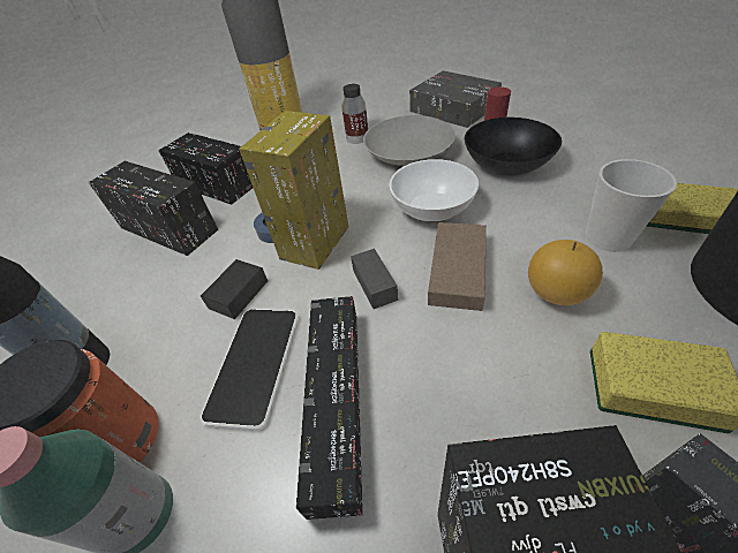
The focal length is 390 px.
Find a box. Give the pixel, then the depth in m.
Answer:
(209, 166), 0.594 m

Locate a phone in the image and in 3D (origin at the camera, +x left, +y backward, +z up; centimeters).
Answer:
(251, 371), at (12.4, -41.0, -10.0)

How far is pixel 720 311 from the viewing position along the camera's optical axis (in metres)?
0.41

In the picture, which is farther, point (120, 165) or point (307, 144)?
point (120, 165)

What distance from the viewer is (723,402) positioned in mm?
317

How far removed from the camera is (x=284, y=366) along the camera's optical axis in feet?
1.36

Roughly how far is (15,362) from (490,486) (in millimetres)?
355

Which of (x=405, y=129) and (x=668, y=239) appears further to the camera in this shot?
(x=405, y=129)

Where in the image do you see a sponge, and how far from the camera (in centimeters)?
(665, 381), 33.3 centimeters

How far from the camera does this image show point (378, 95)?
2.902 ft

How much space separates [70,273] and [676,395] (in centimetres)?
73.2

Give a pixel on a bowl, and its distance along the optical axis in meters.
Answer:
[512, 144], 0.665 meters

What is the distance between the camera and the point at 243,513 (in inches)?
12.84

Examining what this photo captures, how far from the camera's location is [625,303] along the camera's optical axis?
0.43 m

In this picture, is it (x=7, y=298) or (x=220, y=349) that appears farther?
(x=220, y=349)

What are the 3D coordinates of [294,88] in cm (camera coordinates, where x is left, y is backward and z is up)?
(13.3, -69.2, 33.6)

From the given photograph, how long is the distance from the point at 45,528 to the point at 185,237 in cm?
37.7

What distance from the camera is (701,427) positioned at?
13.21 inches

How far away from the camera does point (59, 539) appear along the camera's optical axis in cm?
25.6

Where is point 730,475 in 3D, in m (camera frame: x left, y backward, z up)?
(-0.219, -0.235, -0.121)

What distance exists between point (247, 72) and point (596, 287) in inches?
24.26
